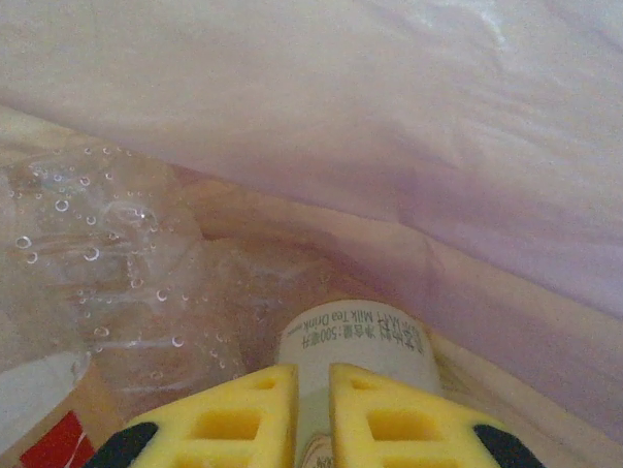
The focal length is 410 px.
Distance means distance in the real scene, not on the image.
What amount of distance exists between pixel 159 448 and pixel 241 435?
13 millimetres

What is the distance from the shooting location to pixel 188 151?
12.06 inches

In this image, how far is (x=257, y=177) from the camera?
1.012ft

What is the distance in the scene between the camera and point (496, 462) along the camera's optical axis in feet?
0.169

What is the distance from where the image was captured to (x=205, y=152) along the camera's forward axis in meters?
0.308

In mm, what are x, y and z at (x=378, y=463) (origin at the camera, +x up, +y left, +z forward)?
(-30, -9, 53)

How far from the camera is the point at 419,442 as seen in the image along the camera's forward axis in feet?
0.192

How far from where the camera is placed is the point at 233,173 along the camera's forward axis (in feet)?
1.010

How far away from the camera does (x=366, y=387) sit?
77 millimetres

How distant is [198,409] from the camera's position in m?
0.071

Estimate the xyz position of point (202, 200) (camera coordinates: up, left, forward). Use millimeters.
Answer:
(25, 81, 301)

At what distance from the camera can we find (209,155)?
0.308 metres

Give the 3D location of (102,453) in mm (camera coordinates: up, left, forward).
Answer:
(-29, 27, 53)
